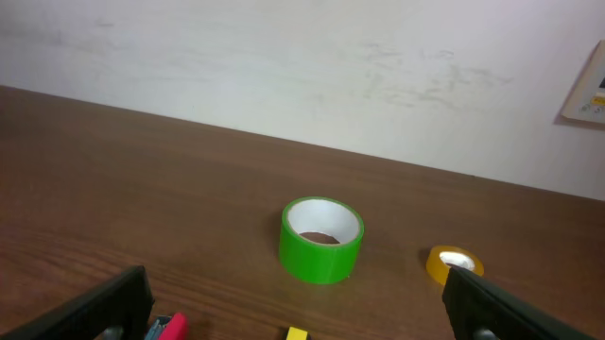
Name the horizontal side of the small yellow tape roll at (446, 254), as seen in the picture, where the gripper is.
left
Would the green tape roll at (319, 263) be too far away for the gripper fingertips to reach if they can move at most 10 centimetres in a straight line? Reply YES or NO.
YES
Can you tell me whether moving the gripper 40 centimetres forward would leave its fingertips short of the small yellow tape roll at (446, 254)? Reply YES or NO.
NO
